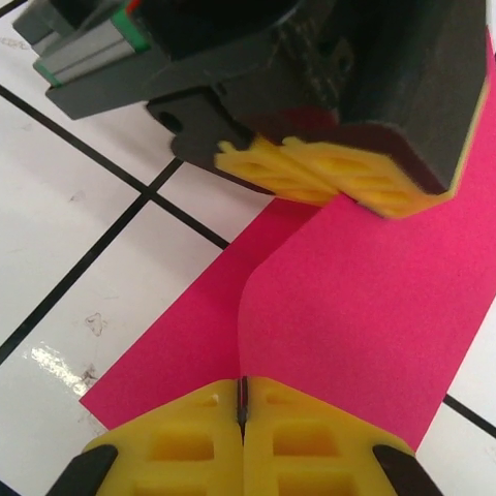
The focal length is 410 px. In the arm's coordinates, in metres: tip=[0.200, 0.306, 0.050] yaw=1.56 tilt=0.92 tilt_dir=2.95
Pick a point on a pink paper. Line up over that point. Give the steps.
Pink paper: pixel (187, 351)
Going straight down, the gripper lands at: (212, 414)
Error right in the image ~ -0.009 m
Error up in the image ~ 0.020 m
Image right, in the arm's axes = (cos(yaw), sin(yaw)) = (cos(1.56), sin(1.56)) = (0.011, 1.000)
Image up, in the arm's axes = (-sin(yaw), cos(yaw)) = (-1.000, 0.011)
Move = error right * image right + error up * image up = -0.009 * (0.011, 1.000) + 0.020 * (-1.000, 0.011) = (-0.020, -0.009) m
Goal = tip + move = (0.200, 0.306) + (-0.020, -0.009) = (0.180, 0.297) m
Distance to move = sqrt((-0.020)**2 + (-0.009)**2) = 0.022 m
Lined up to begin with (within 0.02 m)? 0.022 >= 0.02, so no
